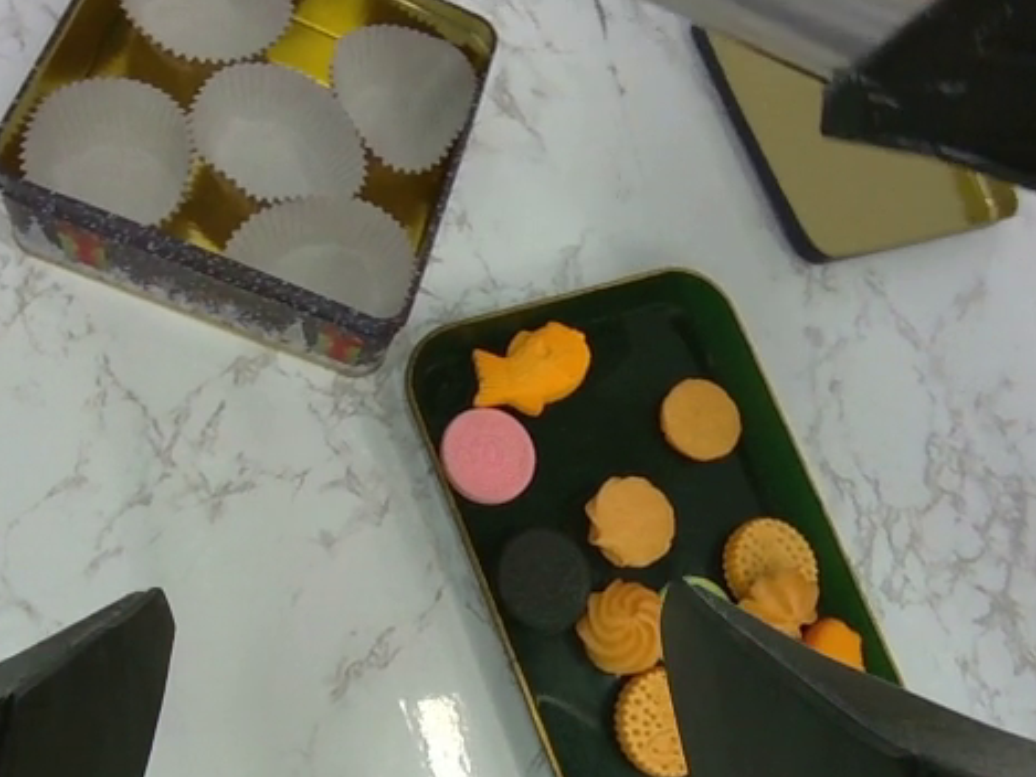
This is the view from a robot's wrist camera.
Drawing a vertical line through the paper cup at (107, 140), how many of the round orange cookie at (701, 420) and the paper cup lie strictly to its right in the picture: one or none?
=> One
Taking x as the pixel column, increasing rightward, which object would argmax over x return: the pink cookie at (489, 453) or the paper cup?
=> The pink cookie
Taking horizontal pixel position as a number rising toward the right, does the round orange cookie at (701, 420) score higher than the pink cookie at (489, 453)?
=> Yes
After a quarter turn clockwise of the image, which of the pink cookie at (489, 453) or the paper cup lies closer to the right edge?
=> The paper cup
